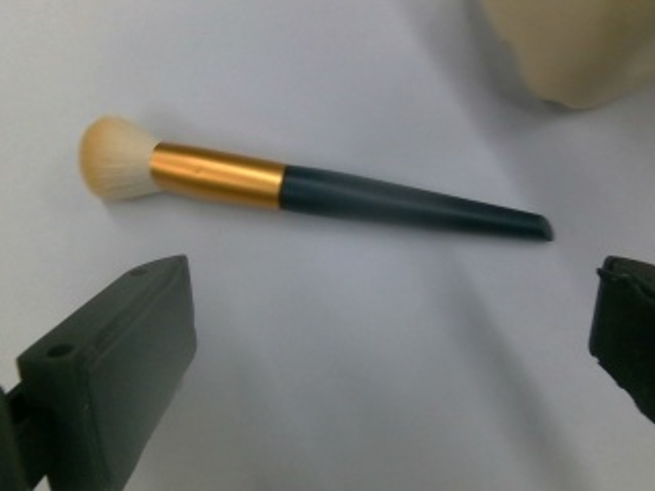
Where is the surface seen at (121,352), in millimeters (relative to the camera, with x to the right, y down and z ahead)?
(-31, 16, 68)

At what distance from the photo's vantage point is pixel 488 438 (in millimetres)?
153

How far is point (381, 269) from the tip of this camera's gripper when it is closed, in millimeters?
53

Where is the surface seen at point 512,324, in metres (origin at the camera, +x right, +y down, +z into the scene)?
(0.067, 0.028, 0.156)

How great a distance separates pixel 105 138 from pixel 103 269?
0.05 meters

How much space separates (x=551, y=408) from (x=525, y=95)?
11.5cm

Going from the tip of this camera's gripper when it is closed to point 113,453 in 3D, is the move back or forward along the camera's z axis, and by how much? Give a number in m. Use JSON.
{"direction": "back", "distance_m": 0.046}

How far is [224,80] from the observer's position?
17.9 centimetres

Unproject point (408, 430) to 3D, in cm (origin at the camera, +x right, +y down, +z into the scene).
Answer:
(2.9, 6.6, 15.7)

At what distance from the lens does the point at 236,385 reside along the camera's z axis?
0.17 metres

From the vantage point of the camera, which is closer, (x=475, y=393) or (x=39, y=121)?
(x=475, y=393)

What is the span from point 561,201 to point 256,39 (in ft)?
0.44

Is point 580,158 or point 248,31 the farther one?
point 248,31

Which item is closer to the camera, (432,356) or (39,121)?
(432,356)

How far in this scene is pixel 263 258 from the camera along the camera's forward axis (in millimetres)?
170

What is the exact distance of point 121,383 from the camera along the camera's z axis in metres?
0.07

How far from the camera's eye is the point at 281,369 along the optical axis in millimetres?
165

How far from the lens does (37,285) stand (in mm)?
179

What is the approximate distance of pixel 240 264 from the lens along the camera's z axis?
0.17m

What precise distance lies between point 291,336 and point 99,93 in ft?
0.41

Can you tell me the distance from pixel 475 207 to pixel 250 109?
9.4 centimetres

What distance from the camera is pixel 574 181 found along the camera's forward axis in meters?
0.16

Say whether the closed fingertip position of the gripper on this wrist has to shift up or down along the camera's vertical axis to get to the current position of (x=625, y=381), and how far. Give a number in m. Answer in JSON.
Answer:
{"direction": "down", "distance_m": 0.020}

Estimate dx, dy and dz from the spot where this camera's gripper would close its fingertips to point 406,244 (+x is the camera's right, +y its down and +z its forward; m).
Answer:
(0.014, -0.007, 0.052)

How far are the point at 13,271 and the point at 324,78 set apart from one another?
144 mm
